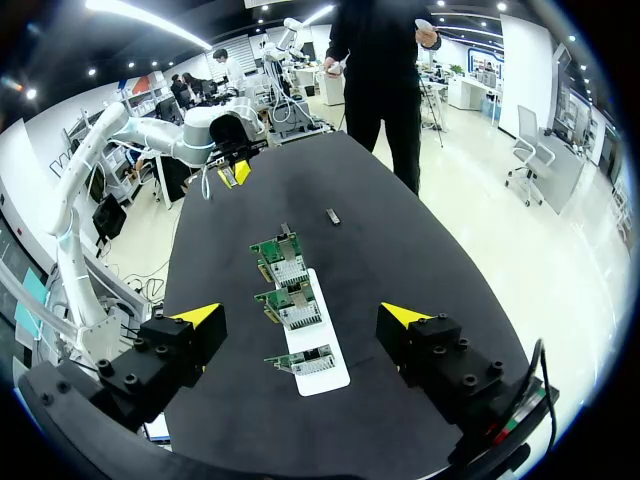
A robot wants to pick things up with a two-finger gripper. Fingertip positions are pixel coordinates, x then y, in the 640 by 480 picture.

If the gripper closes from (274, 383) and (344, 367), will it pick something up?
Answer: No

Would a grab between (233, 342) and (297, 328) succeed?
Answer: No

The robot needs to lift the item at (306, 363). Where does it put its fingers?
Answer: [[267, 366], [340, 349]]

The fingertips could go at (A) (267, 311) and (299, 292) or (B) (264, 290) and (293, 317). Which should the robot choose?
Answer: B

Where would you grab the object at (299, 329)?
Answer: [[256, 308], [321, 290]]

